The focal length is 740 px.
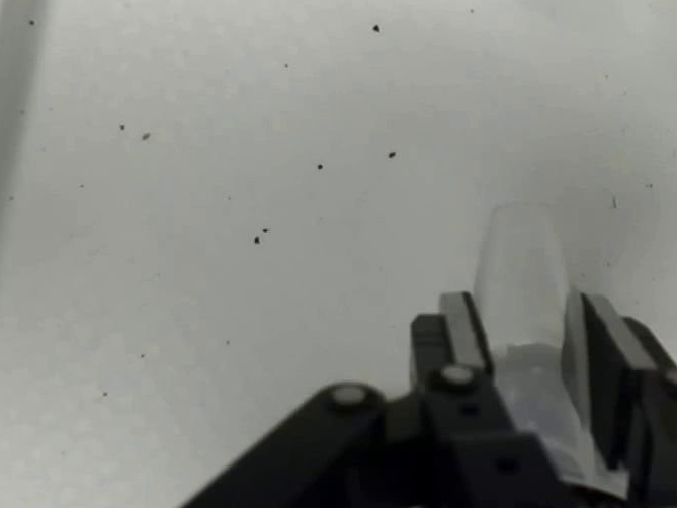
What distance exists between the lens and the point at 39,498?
361 millimetres

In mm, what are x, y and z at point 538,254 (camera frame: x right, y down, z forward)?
(50, 0, 182)

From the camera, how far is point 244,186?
35.5 centimetres

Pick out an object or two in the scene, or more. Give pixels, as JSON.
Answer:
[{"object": "handle", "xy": [523, 256]}]

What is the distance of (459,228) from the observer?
0.35m

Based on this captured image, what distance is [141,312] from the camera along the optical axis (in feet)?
1.17

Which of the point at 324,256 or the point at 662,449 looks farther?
the point at 324,256

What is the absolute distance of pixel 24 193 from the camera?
1.174 ft

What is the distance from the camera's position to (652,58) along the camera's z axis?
13.73 inches

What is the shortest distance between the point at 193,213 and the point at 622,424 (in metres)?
0.26

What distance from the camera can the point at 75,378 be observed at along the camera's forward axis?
0.36 metres

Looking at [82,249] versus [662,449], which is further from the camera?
[82,249]

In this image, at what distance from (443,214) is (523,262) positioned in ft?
0.57

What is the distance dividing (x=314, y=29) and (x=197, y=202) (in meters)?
0.10

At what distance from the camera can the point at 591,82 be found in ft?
1.15

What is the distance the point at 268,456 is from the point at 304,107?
0.27 meters

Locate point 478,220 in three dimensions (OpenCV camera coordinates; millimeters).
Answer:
(67, -16, 352)
